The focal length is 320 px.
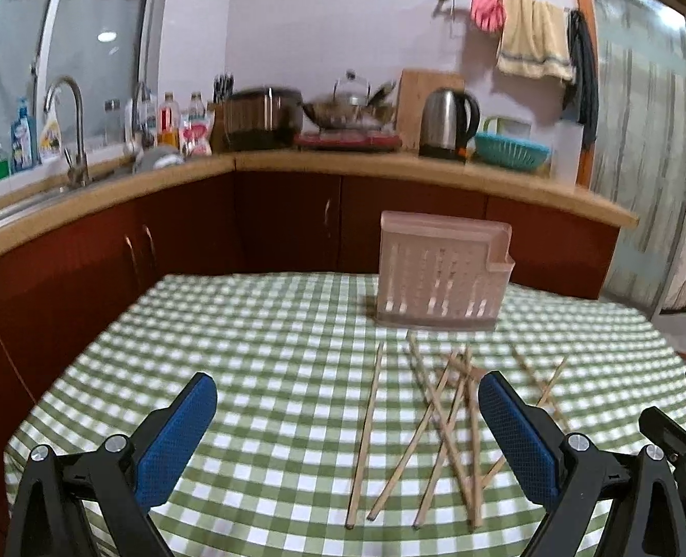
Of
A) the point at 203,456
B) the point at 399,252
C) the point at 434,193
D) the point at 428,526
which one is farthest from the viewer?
the point at 434,193

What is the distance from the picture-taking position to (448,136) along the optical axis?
81.9 cm

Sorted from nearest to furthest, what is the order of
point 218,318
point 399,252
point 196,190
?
point 399,252
point 218,318
point 196,190

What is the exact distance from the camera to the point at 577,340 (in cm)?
40.0

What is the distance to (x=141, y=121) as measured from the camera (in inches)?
36.67

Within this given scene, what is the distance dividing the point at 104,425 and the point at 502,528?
397mm

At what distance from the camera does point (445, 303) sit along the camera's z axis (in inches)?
16.19

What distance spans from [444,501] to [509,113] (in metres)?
1.277

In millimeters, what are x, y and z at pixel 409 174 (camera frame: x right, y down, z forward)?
(157, -247, 710)

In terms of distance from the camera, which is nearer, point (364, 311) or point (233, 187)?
point (364, 311)

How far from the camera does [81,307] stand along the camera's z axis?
49.3cm

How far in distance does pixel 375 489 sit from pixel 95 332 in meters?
0.652

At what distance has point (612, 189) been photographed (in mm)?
1094

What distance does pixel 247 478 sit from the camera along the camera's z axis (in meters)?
0.224

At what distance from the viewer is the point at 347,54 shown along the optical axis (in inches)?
44.44

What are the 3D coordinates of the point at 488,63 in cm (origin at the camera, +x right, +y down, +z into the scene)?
(56.1, -85.1, 93.6)

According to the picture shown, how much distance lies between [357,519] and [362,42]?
149.1 cm

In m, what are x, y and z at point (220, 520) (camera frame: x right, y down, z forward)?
(-0.099, 0.191, 0.183)

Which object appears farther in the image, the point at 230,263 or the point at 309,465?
the point at 230,263

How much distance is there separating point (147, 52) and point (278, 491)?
1.675m

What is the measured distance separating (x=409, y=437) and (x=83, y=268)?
0.662 metres

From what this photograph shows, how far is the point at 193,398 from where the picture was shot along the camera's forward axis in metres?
0.093

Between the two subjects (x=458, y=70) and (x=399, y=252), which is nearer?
(x=399, y=252)
